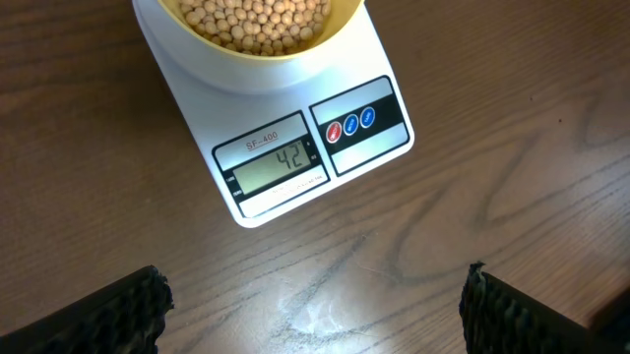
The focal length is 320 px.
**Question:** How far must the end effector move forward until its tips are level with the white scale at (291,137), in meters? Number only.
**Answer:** 0.142

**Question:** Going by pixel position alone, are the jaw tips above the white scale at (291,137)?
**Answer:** no

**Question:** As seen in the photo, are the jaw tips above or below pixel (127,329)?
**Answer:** above

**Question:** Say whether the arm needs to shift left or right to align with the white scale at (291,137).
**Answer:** left

